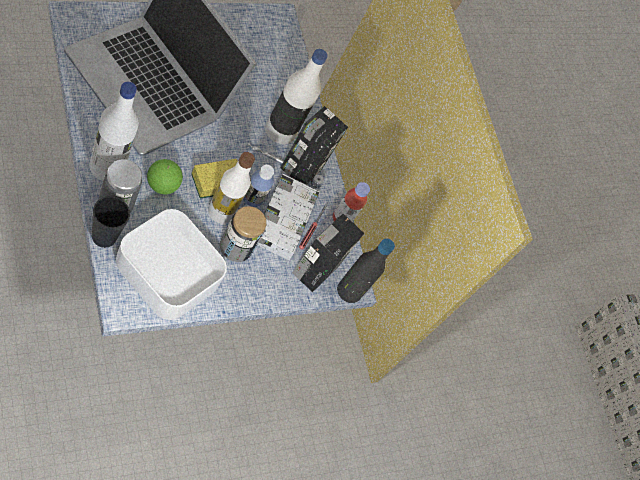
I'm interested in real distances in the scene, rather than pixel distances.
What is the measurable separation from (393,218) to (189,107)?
63.9 cm

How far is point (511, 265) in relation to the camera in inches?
127.83

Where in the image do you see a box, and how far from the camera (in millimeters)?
(313, 146), 2264 millimeters

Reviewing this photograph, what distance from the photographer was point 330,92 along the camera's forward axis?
9.898 ft

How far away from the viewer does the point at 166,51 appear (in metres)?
2.43

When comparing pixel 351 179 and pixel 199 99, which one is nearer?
pixel 199 99

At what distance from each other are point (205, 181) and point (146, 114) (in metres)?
0.22

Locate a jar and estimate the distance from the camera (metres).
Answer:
(122, 181), 2.105 metres

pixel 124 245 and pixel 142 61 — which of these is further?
pixel 142 61

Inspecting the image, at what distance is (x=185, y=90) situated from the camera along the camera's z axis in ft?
7.85

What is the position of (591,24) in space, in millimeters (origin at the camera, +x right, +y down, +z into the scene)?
(1011, -802, 3864)

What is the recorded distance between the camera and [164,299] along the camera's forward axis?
2153mm

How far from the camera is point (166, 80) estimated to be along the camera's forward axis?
2389mm

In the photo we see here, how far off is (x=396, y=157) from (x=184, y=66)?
0.60 m

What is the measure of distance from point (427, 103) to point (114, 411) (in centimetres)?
110.3

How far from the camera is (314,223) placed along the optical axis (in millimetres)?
2342

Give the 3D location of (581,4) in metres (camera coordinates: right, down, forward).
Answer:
(0.981, -0.884, 3.897)

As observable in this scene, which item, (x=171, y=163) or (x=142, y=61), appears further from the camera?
(x=142, y=61)

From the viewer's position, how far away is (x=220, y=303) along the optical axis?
2.19 meters
